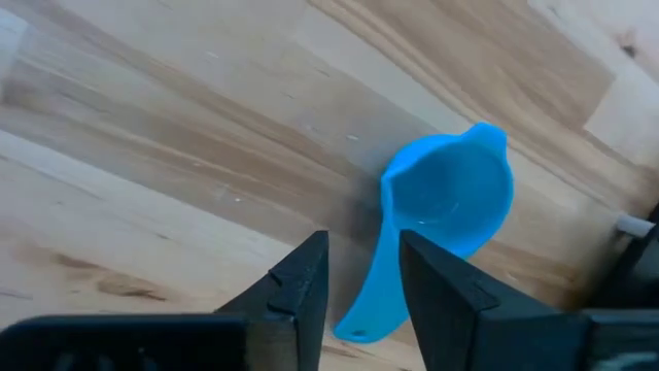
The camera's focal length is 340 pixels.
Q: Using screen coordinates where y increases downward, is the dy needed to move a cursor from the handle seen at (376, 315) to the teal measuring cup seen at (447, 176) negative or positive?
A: Negative
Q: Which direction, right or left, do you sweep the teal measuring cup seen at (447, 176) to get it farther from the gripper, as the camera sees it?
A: Right
